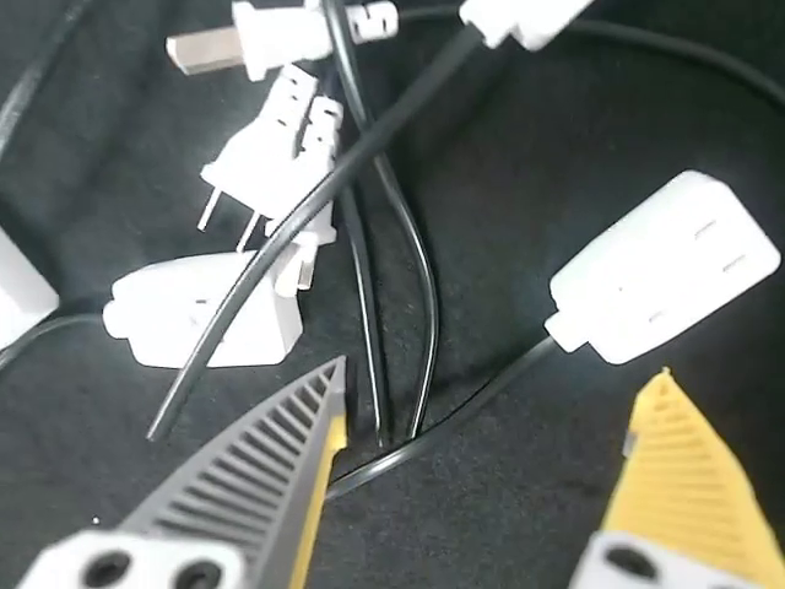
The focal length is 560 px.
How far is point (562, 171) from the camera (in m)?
0.155
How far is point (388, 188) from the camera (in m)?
0.158
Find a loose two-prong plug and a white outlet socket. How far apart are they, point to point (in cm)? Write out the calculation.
Loose two-prong plug: at (264, 167), depth ≈ 14.8 cm
White outlet socket: at (670, 287), depth ≈ 14.3 cm
Difference across the image ≈ 10.9 cm
Depth difference = 14.8 - 14.3 = 0.5 cm
Straight-line distance = √(difference across the image² + depth difference²) = √(10.9² + 0.5²) = 10.9 cm
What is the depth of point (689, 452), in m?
0.096
